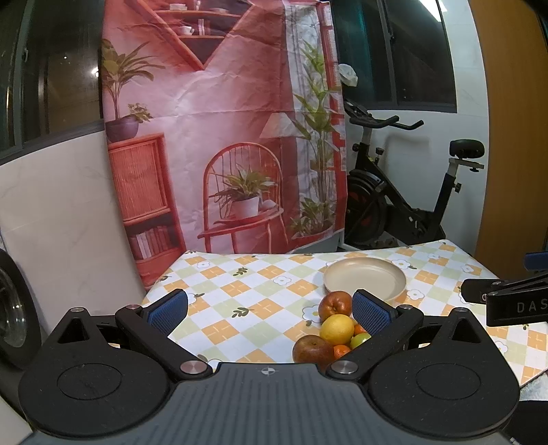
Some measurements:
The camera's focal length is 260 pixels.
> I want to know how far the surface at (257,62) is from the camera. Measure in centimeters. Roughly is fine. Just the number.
97
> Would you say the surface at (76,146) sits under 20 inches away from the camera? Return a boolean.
False
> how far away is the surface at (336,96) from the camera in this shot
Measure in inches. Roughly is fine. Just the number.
51
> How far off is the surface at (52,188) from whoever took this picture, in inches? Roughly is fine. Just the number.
33
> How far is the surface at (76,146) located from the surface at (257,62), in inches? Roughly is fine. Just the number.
35
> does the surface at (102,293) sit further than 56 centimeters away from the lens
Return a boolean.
True
